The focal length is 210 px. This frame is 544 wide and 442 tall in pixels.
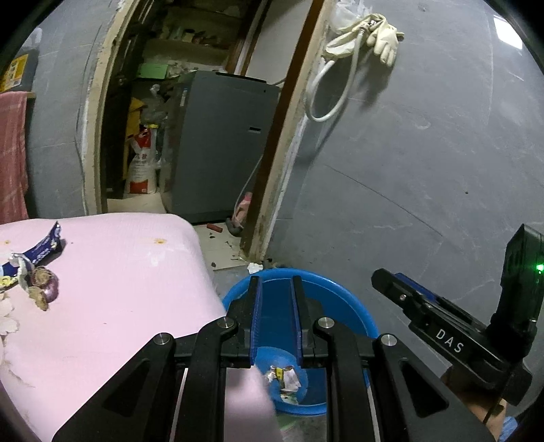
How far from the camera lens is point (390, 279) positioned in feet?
0.492

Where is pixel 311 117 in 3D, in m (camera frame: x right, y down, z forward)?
(0.129, -0.377, 0.626)

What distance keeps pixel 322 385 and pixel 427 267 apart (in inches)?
17.15

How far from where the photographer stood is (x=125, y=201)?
3.883 feet

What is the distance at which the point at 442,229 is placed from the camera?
44.0cm

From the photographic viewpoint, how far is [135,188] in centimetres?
126.9

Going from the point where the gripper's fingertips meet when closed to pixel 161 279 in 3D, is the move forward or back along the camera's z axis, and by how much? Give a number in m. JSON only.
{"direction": "forward", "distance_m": 0.055}

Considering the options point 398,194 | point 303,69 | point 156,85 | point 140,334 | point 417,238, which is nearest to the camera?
point 140,334

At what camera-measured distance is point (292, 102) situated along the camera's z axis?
704 mm

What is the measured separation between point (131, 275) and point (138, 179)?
1.417m

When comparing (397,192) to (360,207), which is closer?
(397,192)

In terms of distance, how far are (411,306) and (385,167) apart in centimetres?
58.8

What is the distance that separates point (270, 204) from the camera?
90.6 cm

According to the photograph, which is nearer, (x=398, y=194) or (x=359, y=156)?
(x=398, y=194)

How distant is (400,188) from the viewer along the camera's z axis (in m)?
0.547

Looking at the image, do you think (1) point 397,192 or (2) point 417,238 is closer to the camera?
(2) point 417,238

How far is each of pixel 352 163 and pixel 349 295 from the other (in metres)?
0.499

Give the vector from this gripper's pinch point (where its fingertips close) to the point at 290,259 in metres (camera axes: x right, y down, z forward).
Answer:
(0.083, 0.111, 0.878)

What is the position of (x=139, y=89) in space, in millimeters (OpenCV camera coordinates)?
(-959, -1005, 1008)

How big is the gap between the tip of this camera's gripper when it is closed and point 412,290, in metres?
0.109

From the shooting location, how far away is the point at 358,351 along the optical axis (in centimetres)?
5.9

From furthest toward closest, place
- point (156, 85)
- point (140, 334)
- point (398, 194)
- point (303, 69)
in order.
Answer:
1. point (156, 85)
2. point (303, 69)
3. point (398, 194)
4. point (140, 334)

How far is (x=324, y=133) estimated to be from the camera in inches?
30.47

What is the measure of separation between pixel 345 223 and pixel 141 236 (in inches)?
26.16

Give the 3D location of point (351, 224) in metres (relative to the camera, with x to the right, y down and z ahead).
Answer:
(0.279, -0.018, 0.713)

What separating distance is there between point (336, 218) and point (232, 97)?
0.762 m

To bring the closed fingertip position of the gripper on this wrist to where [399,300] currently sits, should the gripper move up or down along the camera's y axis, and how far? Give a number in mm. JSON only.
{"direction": "down", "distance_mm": 20}
